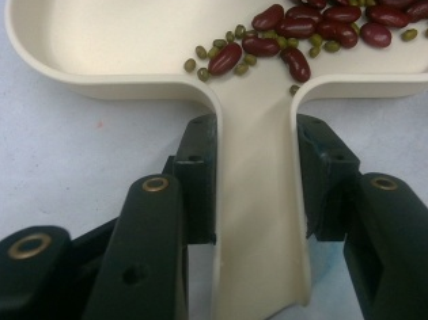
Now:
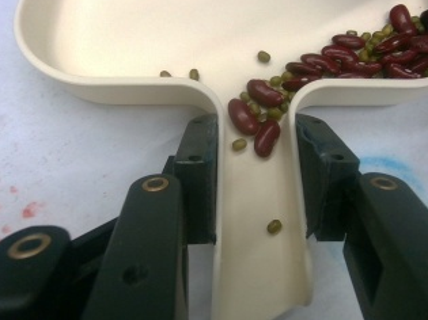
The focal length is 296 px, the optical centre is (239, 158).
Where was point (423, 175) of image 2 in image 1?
hidden
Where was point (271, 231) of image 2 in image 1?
moved
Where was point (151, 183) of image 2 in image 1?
on the gripper
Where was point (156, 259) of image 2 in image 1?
on the gripper
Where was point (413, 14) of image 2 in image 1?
out of view
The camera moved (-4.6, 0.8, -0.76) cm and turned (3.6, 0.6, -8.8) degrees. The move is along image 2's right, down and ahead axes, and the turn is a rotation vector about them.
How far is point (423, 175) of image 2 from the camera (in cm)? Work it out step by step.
In image 1: hidden, so can't triangulate
Depth ~ 11.7 cm
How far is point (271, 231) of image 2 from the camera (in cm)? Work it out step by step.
In image 1: it moved, so can't triangulate
Depth ~ 9.5 cm
